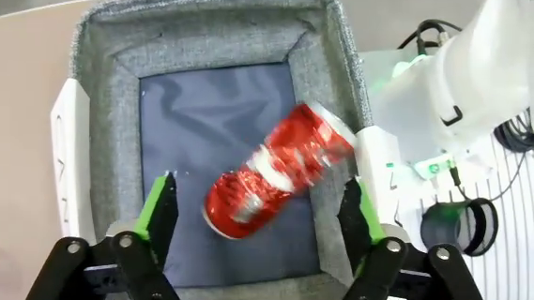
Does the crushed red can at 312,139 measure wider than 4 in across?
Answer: No.
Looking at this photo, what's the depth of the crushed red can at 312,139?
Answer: 0.238 m.
